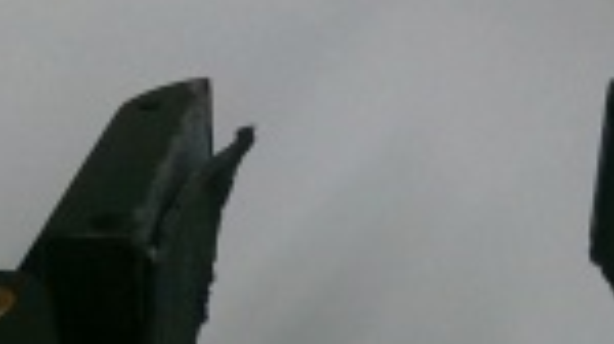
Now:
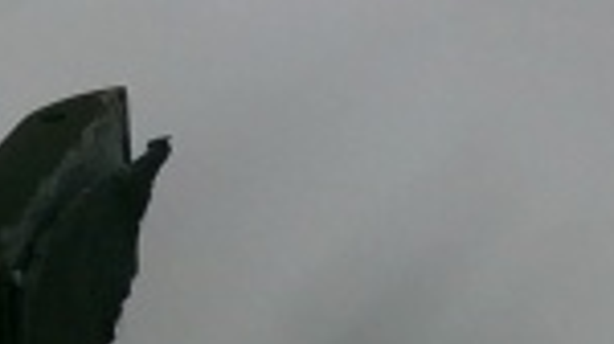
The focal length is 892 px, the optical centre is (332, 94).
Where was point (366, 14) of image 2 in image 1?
[256, 20]
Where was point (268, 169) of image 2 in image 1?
hidden
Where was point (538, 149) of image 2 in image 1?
[433, 146]
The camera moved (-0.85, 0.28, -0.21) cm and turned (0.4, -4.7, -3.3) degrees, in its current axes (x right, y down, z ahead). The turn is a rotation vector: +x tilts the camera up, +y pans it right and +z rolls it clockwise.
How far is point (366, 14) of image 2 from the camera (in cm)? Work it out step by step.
Same point in image 1: (256, 20)
Lens distortion: small
Without the rotation = (256, 20) rotated by (-0.4, 4.7, 3.3) degrees = (334, 24)
Shift in x = 334 − 366 = -32 px
Pixels from centre = 334 − 332 = 2 px
Depth = (focal length × move right − pixels from centre × move ahead) / shift = (892 × (-0.85) − 2 × (-0.21)) / (-32) = (-758.2 − (-0.42)) / (-32) = -757.78 / (-32) = 23.7 cm
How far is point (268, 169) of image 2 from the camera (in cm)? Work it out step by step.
Same point in image 1: hidden, so can't triangulate
Depth by eye ≈ 20.5 cm
